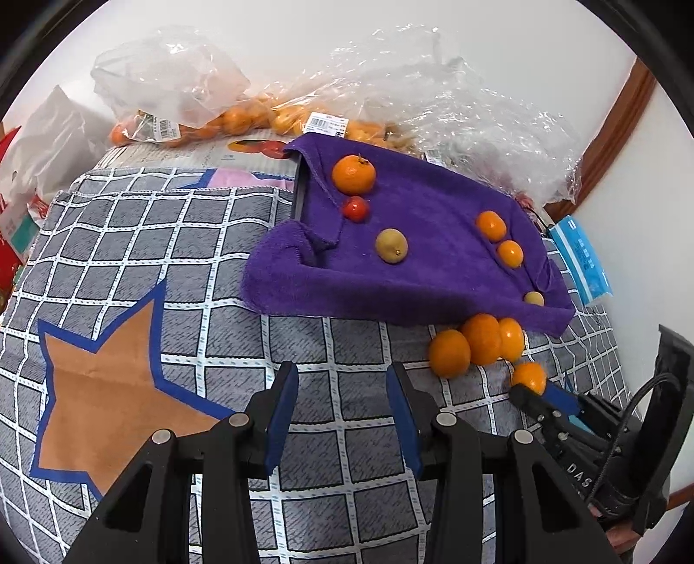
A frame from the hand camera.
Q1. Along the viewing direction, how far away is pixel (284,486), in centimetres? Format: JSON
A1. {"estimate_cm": 11.4}

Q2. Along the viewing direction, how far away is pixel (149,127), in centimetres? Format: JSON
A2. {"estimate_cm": 19.9}

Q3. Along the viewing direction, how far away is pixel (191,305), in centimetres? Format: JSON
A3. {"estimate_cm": 15.6}

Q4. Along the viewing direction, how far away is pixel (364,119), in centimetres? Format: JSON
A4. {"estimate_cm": 31.4}

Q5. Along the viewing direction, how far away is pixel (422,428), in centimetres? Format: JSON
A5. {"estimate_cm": 7.3}

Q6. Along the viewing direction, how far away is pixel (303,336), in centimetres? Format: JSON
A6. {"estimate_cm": 17.1}

